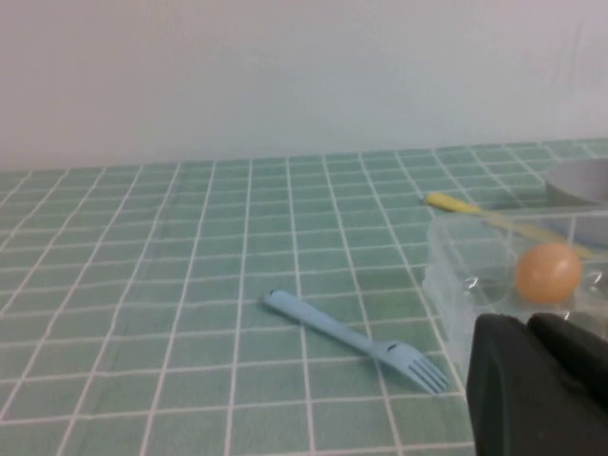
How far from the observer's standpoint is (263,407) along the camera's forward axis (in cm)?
34.8

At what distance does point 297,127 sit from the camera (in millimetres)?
763

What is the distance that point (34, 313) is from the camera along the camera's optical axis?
17.91 inches

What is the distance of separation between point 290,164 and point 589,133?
42.1 centimetres

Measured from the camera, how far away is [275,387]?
0.364m

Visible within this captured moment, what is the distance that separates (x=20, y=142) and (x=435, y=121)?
0.541 metres

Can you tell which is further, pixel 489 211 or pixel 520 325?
pixel 489 211

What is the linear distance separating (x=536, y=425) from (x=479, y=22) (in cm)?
73.9

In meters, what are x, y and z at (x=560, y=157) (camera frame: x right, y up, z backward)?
(0.323, 0.097, -0.741)

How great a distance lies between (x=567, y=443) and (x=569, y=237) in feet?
1.374

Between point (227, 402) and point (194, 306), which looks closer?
point (227, 402)

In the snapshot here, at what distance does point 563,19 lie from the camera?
2.412 feet

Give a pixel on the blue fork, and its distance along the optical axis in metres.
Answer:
(357,342), 0.393 metres

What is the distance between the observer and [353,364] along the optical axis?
14.94 inches

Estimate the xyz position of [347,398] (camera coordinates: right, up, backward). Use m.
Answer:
(0.025, -0.100, -0.351)

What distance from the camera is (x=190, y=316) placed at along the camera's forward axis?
439mm

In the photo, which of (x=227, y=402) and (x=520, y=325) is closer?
(x=520, y=325)

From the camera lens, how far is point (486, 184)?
0.661m
